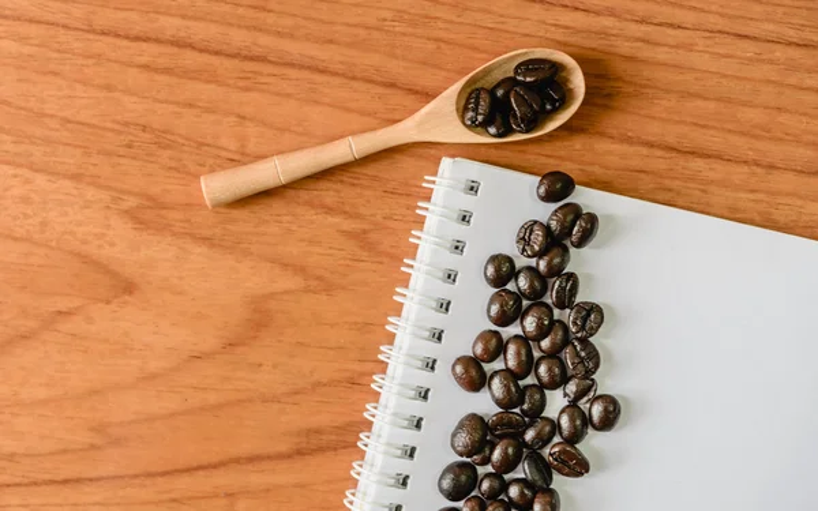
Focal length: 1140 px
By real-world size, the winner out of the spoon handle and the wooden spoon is the wooden spoon.
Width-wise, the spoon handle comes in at 0.007 metres.
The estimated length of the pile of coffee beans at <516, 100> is 0.028 metres.
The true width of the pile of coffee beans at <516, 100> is 0.016 metres.
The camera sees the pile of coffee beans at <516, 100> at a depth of 0.318 metres.
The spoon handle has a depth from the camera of 0.319 metres.
